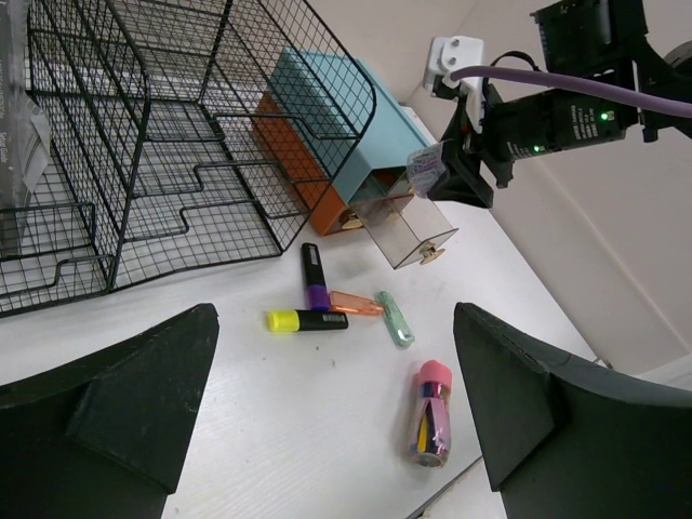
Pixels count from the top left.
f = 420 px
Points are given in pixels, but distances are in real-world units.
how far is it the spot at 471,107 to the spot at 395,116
11.0 inches
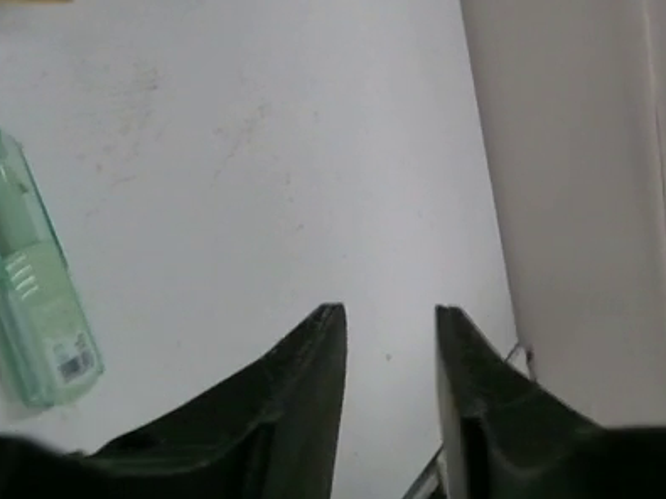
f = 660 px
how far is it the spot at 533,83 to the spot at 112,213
15.6 inches
